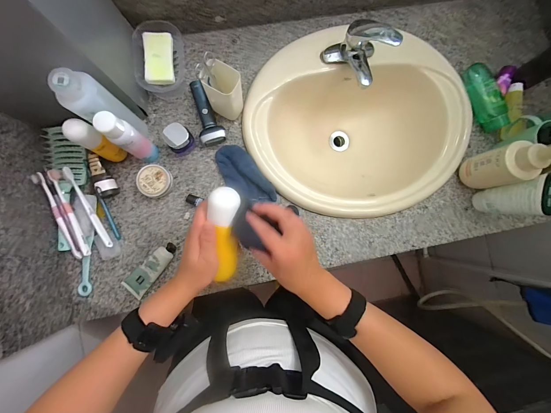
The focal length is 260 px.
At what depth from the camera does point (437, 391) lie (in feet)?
0.963

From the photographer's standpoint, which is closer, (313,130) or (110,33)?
(110,33)

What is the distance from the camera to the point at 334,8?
600mm

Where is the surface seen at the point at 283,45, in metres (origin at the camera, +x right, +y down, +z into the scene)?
(0.020, -0.380, 0.603)

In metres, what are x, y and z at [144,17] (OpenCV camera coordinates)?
(-0.269, -0.390, 0.526)

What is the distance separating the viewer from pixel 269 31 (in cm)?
60.4

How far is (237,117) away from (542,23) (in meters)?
0.761

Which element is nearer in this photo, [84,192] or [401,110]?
[84,192]

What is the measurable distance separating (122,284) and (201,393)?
318mm

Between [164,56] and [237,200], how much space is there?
0.410 metres

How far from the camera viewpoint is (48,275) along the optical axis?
484 millimetres

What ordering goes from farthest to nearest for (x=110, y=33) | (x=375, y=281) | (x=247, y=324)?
1. (x=375, y=281)
2. (x=110, y=33)
3. (x=247, y=324)

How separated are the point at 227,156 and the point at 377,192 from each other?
0.454 m

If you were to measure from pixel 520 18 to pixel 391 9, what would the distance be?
1.038 feet

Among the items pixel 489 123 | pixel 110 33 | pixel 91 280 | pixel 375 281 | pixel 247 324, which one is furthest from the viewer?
pixel 375 281

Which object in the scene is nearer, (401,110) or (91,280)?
(91,280)

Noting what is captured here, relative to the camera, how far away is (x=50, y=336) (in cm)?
47.1

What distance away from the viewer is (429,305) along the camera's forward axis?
3.515 ft

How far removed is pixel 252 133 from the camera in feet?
1.878

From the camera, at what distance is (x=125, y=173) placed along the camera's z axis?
55.8 centimetres

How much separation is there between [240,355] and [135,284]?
304mm

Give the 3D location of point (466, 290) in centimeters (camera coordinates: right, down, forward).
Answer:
(78.6, 34.5, 104.5)

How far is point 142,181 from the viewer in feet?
1.727
